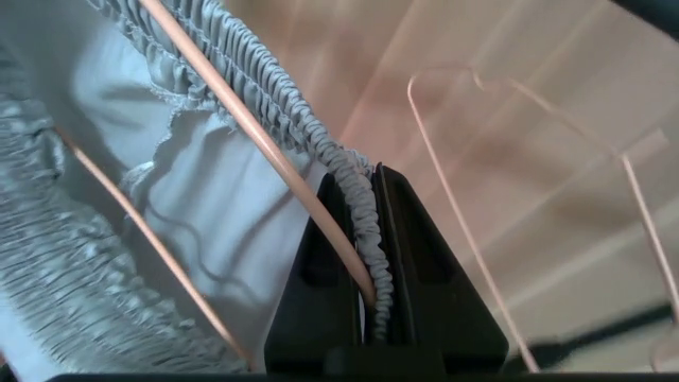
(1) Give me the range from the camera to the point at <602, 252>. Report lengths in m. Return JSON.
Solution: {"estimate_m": 0.689}
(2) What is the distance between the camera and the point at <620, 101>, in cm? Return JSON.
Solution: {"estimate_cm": 46.0}
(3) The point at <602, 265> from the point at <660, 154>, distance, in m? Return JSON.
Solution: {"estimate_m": 0.301}
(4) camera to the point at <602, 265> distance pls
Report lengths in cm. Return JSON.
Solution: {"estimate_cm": 70.8}
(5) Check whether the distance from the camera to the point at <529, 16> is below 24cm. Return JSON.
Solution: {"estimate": false}
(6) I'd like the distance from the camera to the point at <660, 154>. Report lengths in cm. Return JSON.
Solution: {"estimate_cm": 50.5}
